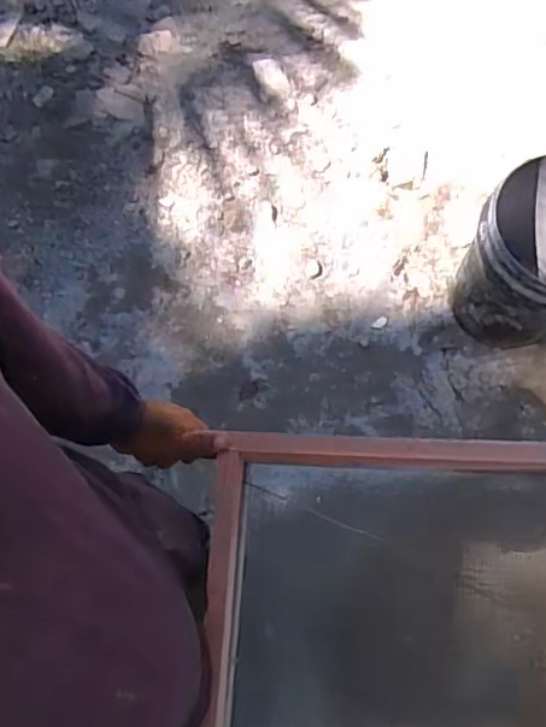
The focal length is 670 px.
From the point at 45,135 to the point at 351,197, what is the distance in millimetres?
787

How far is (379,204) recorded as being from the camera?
5.575 feet

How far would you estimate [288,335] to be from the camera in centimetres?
157.1

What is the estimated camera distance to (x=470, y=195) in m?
1.70

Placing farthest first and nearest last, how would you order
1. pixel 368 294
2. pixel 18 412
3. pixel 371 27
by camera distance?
1. pixel 371 27
2. pixel 368 294
3. pixel 18 412

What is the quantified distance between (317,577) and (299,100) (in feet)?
3.86

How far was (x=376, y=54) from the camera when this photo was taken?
181.3 centimetres

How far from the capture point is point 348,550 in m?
1.42

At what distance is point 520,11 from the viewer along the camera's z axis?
6.229 ft

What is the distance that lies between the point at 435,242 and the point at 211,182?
0.58 meters

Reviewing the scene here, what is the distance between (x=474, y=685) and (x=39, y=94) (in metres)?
1.67

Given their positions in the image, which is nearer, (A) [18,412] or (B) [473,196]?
(A) [18,412]

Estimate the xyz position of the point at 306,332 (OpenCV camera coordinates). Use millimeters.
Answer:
(78, -74, 1579)

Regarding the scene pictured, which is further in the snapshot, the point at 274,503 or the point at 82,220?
the point at 82,220

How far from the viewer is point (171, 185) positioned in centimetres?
166.6

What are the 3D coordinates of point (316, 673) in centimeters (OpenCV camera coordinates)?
(8.5, 61.4, 135.9)

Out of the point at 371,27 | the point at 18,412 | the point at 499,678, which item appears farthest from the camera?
the point at 371,27

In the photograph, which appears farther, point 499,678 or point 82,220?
point 82,220

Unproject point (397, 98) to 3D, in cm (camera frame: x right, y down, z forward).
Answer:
(32.6, -70.2, 175.8)

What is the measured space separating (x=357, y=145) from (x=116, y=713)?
1607 mm

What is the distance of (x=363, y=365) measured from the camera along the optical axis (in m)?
1.55

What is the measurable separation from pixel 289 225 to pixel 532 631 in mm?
1173

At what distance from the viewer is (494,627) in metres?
0.71
